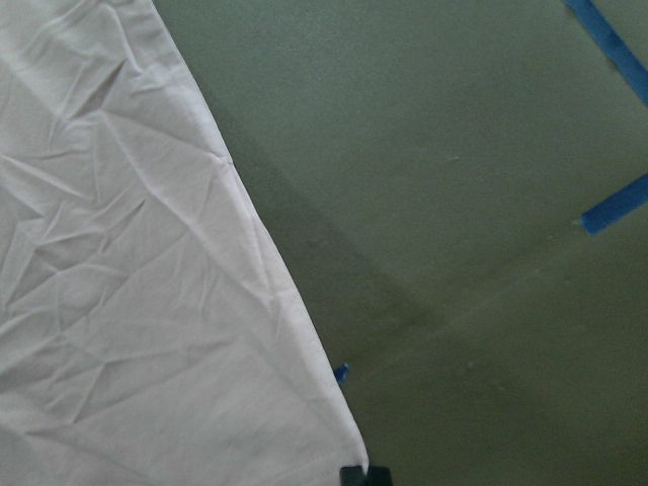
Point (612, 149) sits 8.2 inches from the camera.
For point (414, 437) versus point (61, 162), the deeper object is point (61, 162).
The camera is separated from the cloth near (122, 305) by 8.8 inches.
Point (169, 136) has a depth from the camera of 9.1 inches.
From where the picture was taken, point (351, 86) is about 8.9 inches away.
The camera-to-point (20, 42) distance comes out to 9.7 inches.
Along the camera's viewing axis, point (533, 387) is 7.8 inches out.
